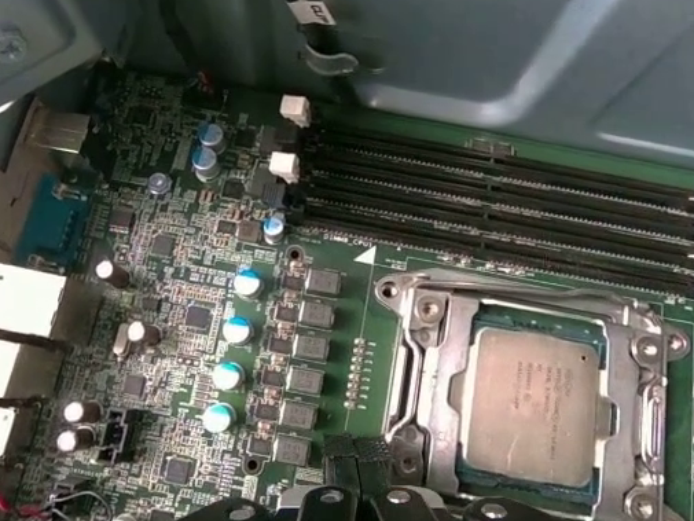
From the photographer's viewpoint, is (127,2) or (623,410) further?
(623,410)

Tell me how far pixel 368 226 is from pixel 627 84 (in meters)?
0.087

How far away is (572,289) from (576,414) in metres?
0.040

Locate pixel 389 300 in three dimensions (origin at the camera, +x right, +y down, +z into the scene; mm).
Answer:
(13, 13, 175)

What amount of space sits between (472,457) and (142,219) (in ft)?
0.418

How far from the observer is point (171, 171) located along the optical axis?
18.2cm

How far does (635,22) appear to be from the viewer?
136mm

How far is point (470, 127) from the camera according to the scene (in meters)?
0.195

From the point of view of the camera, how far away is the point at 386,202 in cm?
18.3

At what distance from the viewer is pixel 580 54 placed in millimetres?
151

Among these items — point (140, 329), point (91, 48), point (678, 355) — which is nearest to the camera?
point (91, 48)

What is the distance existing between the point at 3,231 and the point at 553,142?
181mm

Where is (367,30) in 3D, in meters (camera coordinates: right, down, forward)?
(0.006, -0.068, 0.160)

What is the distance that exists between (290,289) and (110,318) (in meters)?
0.058

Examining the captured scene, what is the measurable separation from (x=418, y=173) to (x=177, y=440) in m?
0.115

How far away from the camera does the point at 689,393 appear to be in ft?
0.580

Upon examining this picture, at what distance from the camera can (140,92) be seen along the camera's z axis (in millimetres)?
187

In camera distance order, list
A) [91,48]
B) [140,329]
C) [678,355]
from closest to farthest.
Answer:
[91,48] < [140,329] < [678,355]

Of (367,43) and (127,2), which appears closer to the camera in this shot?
(127,2)

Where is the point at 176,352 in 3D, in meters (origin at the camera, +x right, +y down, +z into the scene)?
(-0.053, 0.029, 0.168)

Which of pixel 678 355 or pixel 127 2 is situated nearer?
pixel 127 2

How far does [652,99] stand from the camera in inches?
6.47

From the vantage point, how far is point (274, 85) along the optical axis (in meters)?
0.189
